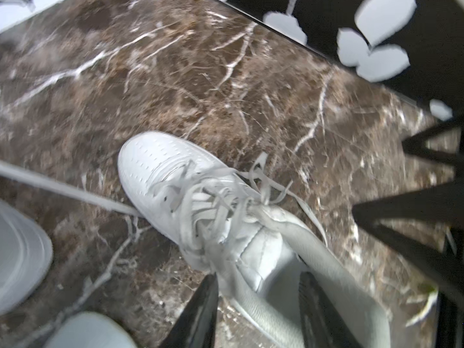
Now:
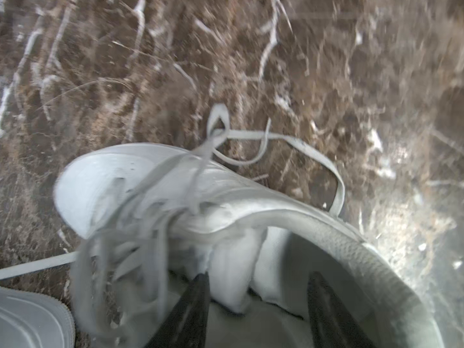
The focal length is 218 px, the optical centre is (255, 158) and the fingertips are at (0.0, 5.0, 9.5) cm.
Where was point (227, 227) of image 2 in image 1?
[281, 222]
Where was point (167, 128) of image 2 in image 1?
[216, 147]
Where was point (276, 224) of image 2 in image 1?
[293, 243]
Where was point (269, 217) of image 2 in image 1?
[298, 233]
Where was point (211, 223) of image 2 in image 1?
[274, 214]
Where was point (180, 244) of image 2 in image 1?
[248, 217]
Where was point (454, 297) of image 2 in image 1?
out of view
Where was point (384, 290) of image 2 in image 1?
[362, 297]
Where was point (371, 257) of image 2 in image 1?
[356, 283]
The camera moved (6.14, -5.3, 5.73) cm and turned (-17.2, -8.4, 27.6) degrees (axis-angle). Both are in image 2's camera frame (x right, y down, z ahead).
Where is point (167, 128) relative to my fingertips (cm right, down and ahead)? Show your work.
Match in image 1: (216, 147)
Lens distortion: small
Without the rotation = (216, 147) rotated by (17.2, 8.4, -27.6) degrees = (230, 95)
Parallax in x = 230 - 167 = 63 px
Pixels from centre = 230 - 255 = -25 px
Depth = (focal length * move right - pixels from centre * move ahead) / parallax = (218 * 6.14 - (-25) * 5.73) / 63 = (1338.52 - (-143.25)) / 63 = 1481.77 / 63 = 23.5 cm
Right of the camera = (x - centre x) * depth / focal length = (167 - 255) * 23.5 / 218 = -9.5 cm
Down from the camera = (y - centre y) * depth / focal length = (128 - 158) * 23.5 / 218 = -3.2 cm
From the fingertips = (right, down, depth) - fingertips = (-9.5, -3.2, 23.5) - (0.0, 5.0, 9.5) = (-9.5, -8.2, 14.0) cm
Between the fingers? no
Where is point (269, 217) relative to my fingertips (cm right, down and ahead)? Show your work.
Match in image 1: (298, 233)
Lens distortion: small
Without the rotation = (298, 233) rotated by (17.2, 8.4, -27.6) degrees = (344, 133)
Parallax in y = 133 - 217 = -84 px
Pixels from centre = 133 - 158 = -25 px
Depth = (focal length * move down - pixels from centre * move ahead) / parallax = (218 * (-5.3) - (-25) * 5.73) / (-84) = (-1155.4 - (-143.25)) / (-84) = -1012.15 / (-84) = 12.0 cm
Right of the camera ~ 0.8 cm
Down from the camera ~ 3.1 cm
From the fingertips = (right, down, depth) - fingertips = (0.8, 3.1, 12.0) - (0.0, 5.0, 9.5) = (0.8, -1.9, 2.5) cm
Between the fingers? no
